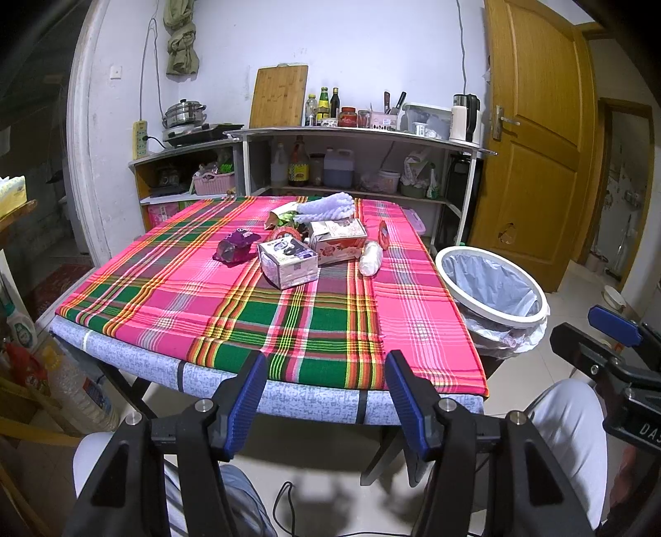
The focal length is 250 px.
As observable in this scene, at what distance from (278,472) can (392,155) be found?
1552 mm

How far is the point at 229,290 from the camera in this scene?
0.975 feet

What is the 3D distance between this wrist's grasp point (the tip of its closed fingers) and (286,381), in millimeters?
86

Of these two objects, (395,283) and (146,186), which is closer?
(395,283)

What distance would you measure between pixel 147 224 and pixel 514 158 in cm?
207.1

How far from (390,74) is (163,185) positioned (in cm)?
145.2

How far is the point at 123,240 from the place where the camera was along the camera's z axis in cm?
106.4

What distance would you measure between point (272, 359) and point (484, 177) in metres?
1.282

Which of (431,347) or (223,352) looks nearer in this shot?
(223,352)

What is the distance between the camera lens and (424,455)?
6.1 cm

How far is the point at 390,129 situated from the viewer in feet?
3.681

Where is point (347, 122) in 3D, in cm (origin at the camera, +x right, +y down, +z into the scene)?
(10.4, -88.4, 113.9)

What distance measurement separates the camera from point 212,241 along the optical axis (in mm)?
421

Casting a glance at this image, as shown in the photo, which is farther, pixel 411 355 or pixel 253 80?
pixel 253 80

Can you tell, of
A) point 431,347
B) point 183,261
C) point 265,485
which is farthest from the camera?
point 265,485

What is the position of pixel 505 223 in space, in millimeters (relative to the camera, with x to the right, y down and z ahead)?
(950, -349, 1078)

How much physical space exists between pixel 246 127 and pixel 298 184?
0.534 m

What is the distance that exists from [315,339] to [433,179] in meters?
1.277

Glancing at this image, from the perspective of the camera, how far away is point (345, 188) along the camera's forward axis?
129.3 cm

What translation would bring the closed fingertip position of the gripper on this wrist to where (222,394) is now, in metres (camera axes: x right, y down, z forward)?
(-0.038, 0.003, -0.050)

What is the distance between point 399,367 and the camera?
0.100m

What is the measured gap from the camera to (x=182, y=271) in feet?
1.097

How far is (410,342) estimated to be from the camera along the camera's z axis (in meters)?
0.233

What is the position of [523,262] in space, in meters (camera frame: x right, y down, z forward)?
(1.155, -0.155, 1.164)

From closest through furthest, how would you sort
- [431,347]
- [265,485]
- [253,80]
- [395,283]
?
1. [431,347]
2. [395,283]
3. [265,485]
4. [253,80]

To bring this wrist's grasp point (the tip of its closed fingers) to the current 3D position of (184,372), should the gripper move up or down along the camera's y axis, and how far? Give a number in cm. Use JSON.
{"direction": "down", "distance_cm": 4.2}

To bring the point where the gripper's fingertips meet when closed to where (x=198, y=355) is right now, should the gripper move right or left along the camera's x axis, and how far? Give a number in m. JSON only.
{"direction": "left", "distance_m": 0.117}
